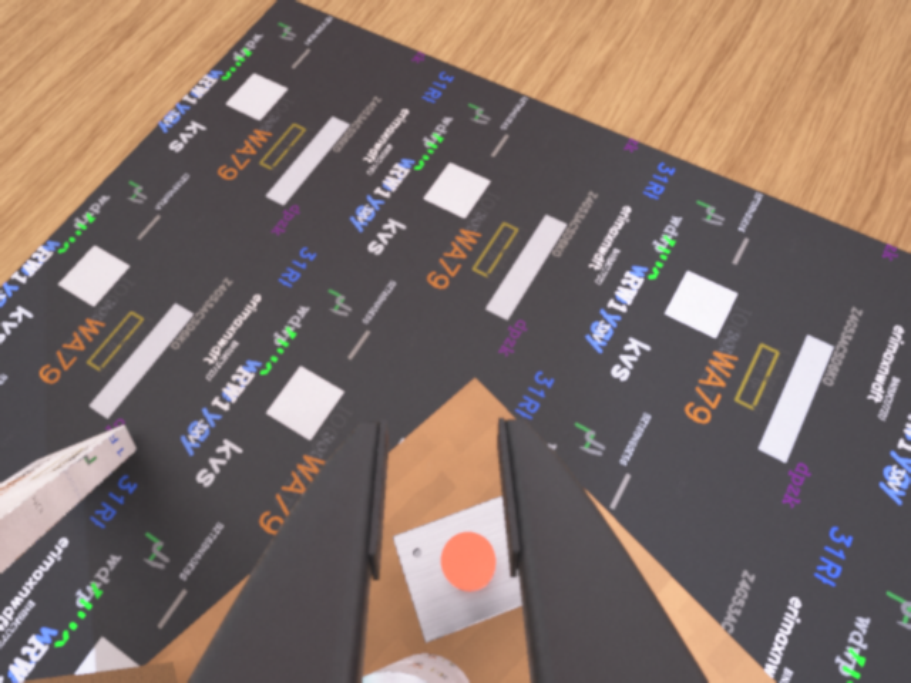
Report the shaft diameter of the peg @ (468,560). 26 millimeters.
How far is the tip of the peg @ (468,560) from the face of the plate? 20 millimeters.
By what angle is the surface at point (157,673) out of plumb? 0 deg.
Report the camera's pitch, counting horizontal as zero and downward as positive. 66 deg.
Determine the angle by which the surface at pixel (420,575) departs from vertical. 90 deg.
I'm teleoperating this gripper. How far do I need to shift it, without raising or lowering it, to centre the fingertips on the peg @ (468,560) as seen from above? 9 millimeters.
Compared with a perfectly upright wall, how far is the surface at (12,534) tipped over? 0 deg.
